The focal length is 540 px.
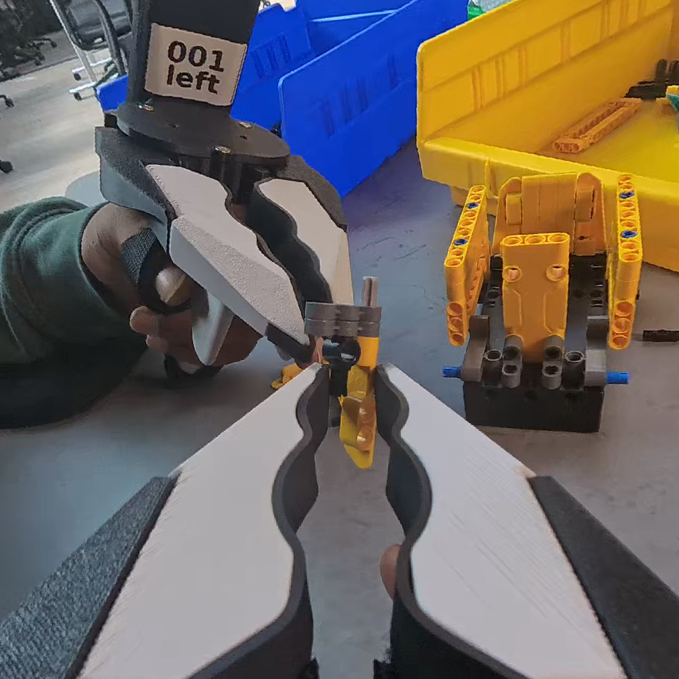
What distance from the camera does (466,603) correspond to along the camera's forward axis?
2.64 inches

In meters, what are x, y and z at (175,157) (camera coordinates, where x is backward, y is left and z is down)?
(-0.229, 0.063, -0.067)

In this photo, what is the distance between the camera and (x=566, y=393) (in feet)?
0.71

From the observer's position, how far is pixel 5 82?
5.55 metres

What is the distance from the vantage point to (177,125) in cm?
24.4

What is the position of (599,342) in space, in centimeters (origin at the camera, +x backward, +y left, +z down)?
(-22.1, -10.8, 0.4)

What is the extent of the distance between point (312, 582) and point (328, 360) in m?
0.10

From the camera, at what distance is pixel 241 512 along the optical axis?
84 millimetres

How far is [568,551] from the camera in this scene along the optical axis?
0.245ft

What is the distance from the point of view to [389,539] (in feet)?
0.68

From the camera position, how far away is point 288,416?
0.11 metres

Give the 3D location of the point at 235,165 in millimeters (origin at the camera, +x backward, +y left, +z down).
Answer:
(-239, 42, -67)

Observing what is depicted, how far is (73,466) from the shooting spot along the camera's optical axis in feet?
0.94
